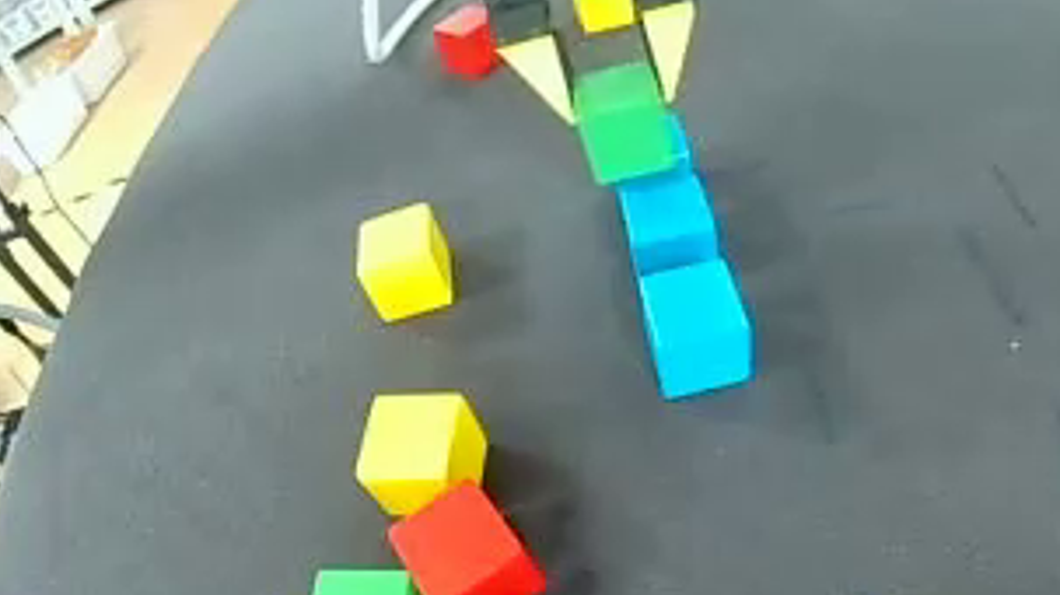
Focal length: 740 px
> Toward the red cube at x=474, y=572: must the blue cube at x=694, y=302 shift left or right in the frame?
Left.
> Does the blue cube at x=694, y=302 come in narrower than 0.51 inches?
No.
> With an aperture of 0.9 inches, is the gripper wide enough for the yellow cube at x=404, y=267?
No.
